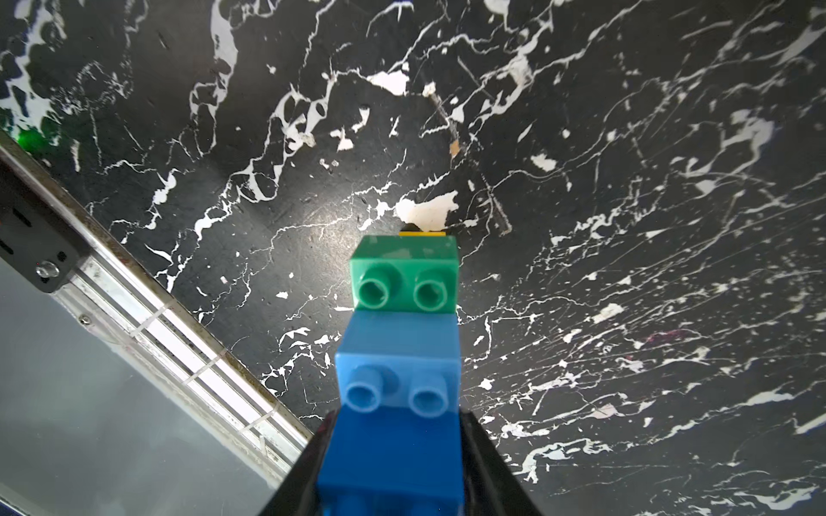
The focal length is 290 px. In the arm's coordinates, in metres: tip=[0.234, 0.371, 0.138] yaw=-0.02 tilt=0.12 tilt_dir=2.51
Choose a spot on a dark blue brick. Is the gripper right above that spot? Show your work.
Dark blue brick: at (393, 450)
Spot straight below the gripper: (420, 266)
Error right in the image ~ 0.000 m
Error up in the image ~ 0.018 m, after correcting for the viewing angle (in raw pixels, the point is below the landing spot)
Image right, in the arm's axes = (cos(yaw), sin(yaw)) = (cos(-0.02), sin(-0.02)) = (1.000, -0.020)
Image up, in the arm's axes = (-sin(yaw), cos(yaw)) = (0.020, 1.000)
Move = error right * image right + error up * image up = 0.000 * (1.000, -0.020) + 0.018 * (0.020, 1.000) = (0.000, 0.018) m
New position = tip + move = (0.234, 0.371) + (0.000, 0.018) = (0.234, 0.389) m
Length of the move = sqrt(0.000**2 + 0.018**2) = 0.018 m
Lined up (within 0.02 m)? 0.018 < 0.02, so yes
